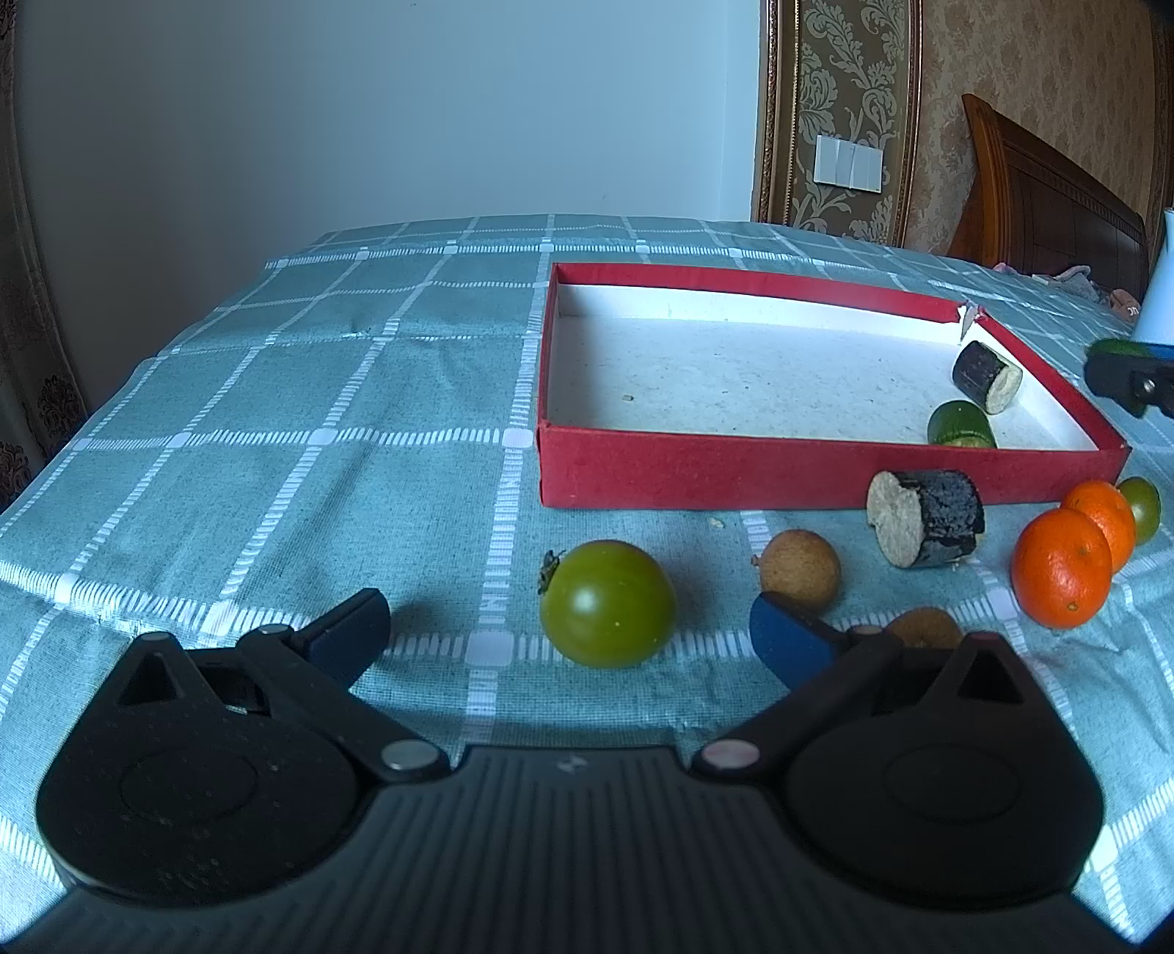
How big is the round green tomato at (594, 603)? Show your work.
Physical size ≈ 3.4 cm
Endpoints: (540, 603), (675, 603)
Apparent size = 675 − 540 = 135 px
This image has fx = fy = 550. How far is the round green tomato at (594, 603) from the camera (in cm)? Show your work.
Depth = focal length × physical size ÷ apparent size = 550 × 3.4 ÷ 135 = 13.9 cm
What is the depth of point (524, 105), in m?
0.699
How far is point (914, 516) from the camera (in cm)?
15.3
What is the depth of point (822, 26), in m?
0.628
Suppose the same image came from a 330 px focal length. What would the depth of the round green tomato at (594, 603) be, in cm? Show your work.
Depth = focal length × physical size ÷ apparent size = 330 × 3.4 ÷ 135 = 8.3 cm
